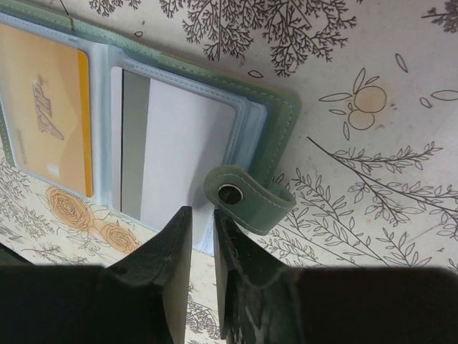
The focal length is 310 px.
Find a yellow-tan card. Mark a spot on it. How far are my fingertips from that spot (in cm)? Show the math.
Where the fingertips would meet: at (202, 213), depth ≈ 14.9 cm
Yellow-tan card: at (41, 69), depth ≈ 14.3 cm
Forward = object depth - fingertip depth = 14.3 - 14.9 = -0.6 cm
Right of the fingertips ≈ -7.5 cm
Down from the fingertips ≈ -6.7 cm
Straight-line distance = √(forward² + right² + down²) = √((-0.6)² + (-7.5)² + (-6.7)²) = 10.1 cm
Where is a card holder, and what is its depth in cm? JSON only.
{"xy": [33, 39], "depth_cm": 13.6}
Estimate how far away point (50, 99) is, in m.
0.15
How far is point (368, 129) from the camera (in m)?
0.11
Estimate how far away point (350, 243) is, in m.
0.14
